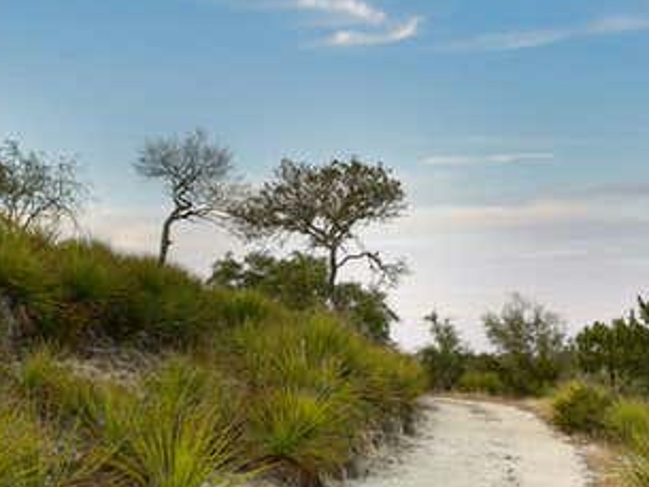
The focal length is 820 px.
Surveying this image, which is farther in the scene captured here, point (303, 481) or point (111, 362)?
point (111, 362)

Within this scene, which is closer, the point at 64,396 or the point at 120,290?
the point at 64,396

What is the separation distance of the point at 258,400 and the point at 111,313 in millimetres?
4437

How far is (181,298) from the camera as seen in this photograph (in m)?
14.6

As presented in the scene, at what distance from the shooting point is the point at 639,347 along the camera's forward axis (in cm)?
2881

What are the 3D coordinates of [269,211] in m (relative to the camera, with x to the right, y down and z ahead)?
(-2.56, -1.52, 40.40)

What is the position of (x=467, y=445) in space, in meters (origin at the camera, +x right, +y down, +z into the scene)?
(2.59, 3.67, 14.72)

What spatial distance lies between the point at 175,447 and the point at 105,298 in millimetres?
7302

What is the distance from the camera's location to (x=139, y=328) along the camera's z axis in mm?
13678

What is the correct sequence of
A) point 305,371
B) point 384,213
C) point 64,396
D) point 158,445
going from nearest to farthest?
point 158,445
point 64,396
point 305,371
point 384,213

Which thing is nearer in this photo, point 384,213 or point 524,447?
point 524,447

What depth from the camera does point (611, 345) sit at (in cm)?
3059

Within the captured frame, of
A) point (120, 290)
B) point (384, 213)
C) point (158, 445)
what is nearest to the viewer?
point (158, 445)

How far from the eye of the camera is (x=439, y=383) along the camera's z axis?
42.9m

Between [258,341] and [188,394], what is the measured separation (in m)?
3.78

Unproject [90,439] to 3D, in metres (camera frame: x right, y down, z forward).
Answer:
(-1.91, 1.63, 7.23)

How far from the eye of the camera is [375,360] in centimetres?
1501

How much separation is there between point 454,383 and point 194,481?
37.9 meters

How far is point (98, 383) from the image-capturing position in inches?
380

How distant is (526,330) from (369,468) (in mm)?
42459

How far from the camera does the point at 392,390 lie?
15.1 meters

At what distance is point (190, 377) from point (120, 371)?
2596mm

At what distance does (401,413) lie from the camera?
49.6 feet
